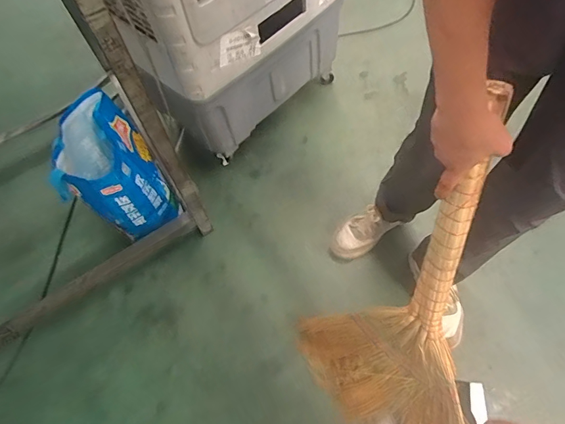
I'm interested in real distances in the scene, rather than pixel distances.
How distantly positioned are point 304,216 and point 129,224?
1.549 feet

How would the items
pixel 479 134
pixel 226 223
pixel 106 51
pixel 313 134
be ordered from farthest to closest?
pixel 313 134
pixel 226 223
pixel 106 51
pixel 479 134

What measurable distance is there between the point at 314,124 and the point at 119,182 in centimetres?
65.0

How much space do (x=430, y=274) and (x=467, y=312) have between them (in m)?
0.448

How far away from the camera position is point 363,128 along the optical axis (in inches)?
50.08

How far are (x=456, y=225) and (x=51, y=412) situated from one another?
36.90 inches

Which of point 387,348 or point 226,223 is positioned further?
point 226,223

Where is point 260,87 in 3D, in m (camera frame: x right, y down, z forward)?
(-0.059, -0.333, 1.061)

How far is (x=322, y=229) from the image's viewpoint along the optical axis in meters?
1.118

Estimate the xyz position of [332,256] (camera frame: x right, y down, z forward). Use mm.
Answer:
(135, 120, 1074)

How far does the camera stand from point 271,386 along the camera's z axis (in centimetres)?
95.1

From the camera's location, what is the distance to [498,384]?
0.892 meters

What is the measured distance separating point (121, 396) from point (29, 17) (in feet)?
4.283

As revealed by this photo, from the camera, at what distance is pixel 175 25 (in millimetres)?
763

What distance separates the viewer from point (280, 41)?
3.318ft

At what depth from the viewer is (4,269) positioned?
1.113m

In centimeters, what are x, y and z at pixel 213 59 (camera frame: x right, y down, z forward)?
(-15.3, -33.8, 87.8)

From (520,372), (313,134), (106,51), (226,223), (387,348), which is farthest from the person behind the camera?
(313,134)

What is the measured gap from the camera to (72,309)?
1026mm

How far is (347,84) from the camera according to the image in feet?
4.523

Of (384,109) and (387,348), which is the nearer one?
(387,348)

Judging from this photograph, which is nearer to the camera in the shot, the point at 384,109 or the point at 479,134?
the point at 479,134

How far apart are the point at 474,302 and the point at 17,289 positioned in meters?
1.216
